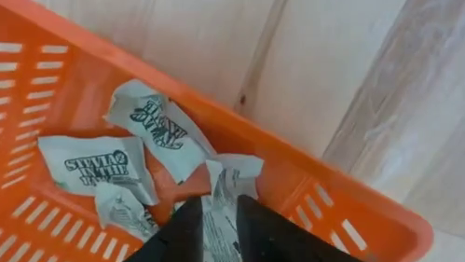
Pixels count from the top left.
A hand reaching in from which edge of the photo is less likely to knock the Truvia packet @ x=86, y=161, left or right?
Right.

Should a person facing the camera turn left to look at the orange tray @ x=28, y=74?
No.

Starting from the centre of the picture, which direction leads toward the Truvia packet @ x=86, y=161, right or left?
Left.

